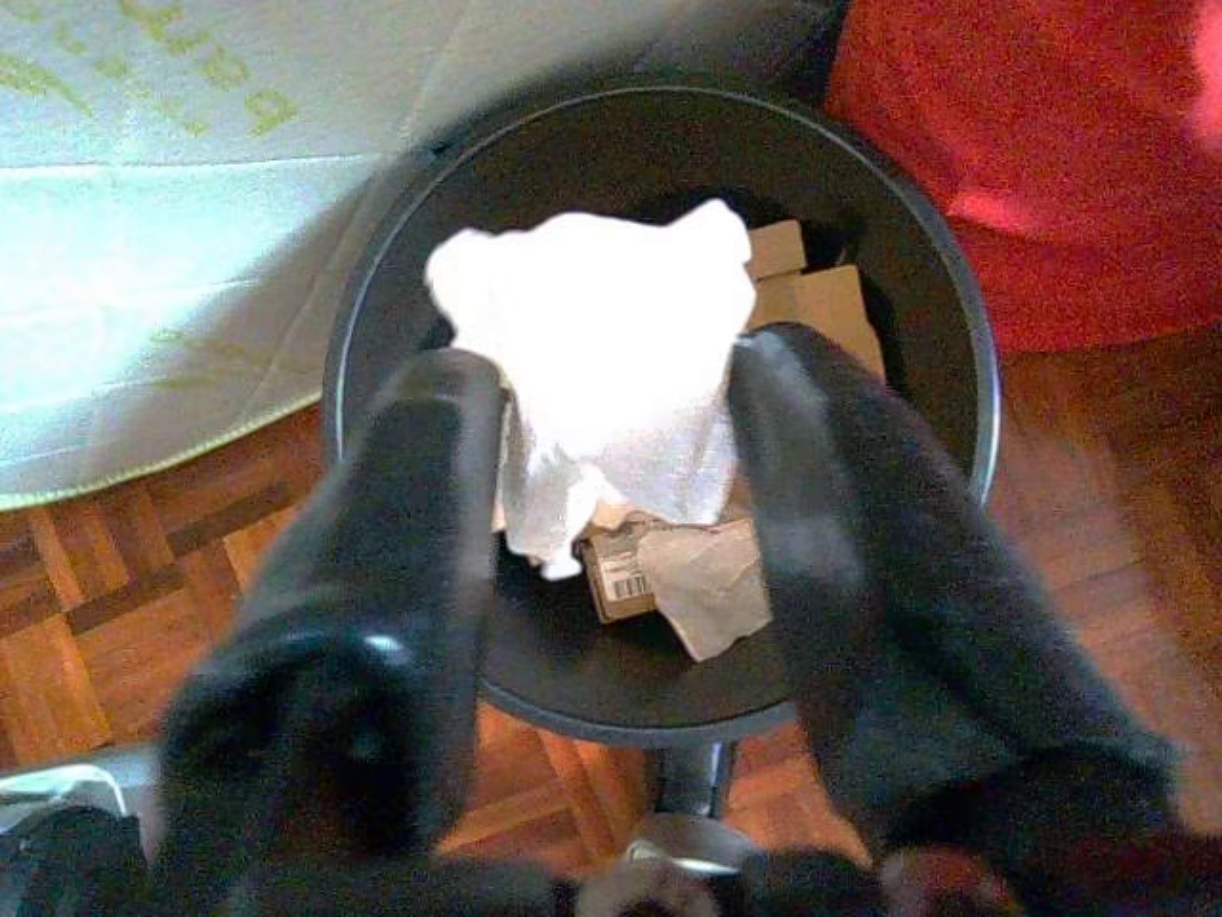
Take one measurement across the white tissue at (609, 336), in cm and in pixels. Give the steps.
True size ≈ 4.3 cm
Edges: (573, 213), (664, 518)
Apparent size = √((664 − 573)² + (518 − 213)²) = 318 px
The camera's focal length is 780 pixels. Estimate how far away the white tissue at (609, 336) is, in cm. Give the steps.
Depth = focal length × true size / apparent size = 780 × 4.3 / 318 = 10.5 cm
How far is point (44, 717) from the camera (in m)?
0.68
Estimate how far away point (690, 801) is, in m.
0.58
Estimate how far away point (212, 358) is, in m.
0.43
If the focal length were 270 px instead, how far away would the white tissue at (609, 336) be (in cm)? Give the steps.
Depth = focal length × true size / apparent size = 270 × 4.3 / 318 = 3.7 cm
